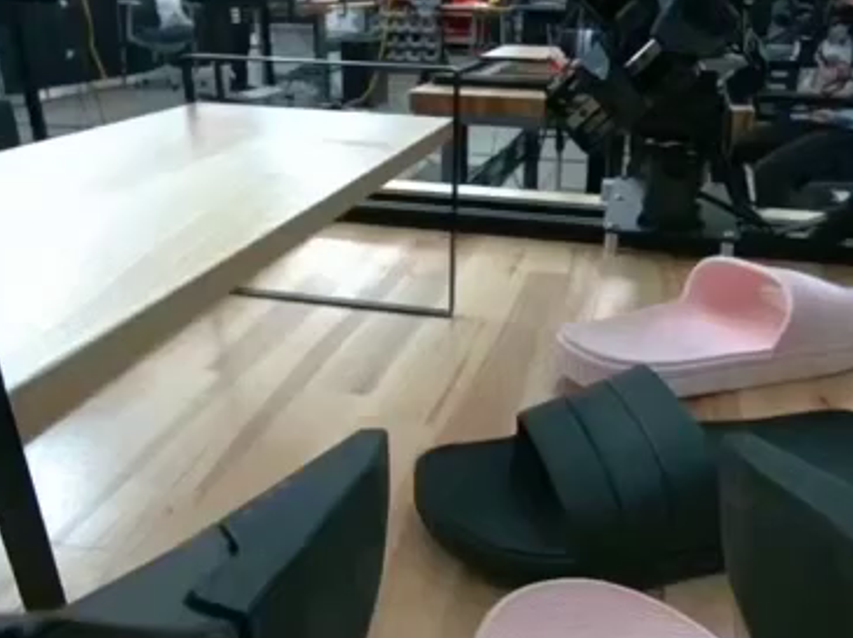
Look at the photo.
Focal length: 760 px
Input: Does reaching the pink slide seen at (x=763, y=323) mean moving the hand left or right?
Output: right
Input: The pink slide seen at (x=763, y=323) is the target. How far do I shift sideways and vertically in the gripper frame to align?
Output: 16.3 cm to the right; 10.4 cm down
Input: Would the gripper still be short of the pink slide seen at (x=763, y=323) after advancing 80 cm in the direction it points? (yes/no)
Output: no
